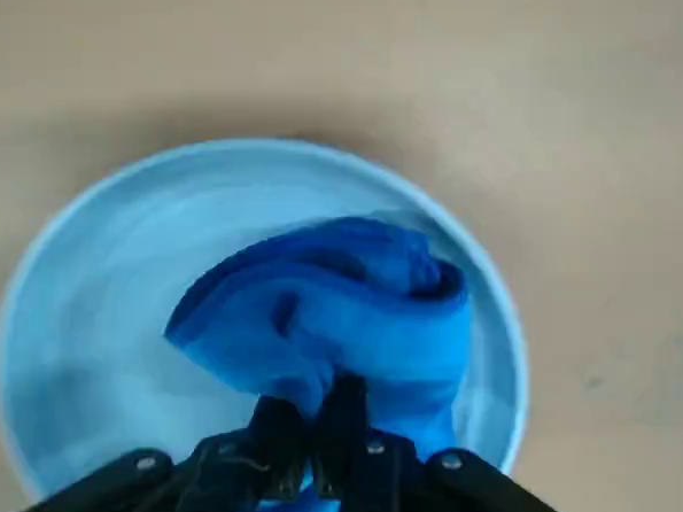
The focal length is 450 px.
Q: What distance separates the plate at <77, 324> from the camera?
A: roughly 17.6 cm
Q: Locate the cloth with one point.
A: <341, 324>
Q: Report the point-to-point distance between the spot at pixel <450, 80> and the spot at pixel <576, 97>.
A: roughly 4.8 cm
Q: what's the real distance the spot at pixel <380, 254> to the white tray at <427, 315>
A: not in the image
